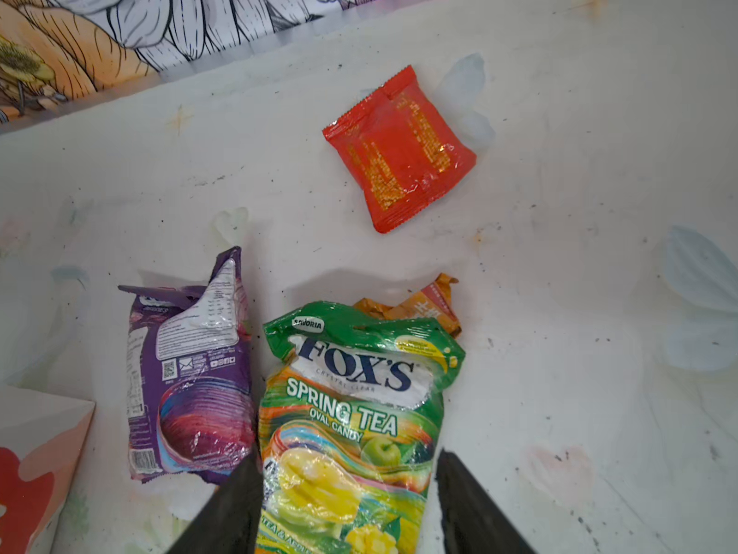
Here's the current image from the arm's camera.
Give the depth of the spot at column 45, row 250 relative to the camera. 12.2 inches
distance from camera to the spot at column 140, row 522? 8.8 inches
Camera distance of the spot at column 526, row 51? 10.4 inches
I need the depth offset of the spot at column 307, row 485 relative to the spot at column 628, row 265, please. -1.4 inches
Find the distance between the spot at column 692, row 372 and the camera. 7.6 inches
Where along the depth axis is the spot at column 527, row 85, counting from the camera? 10.2 inches
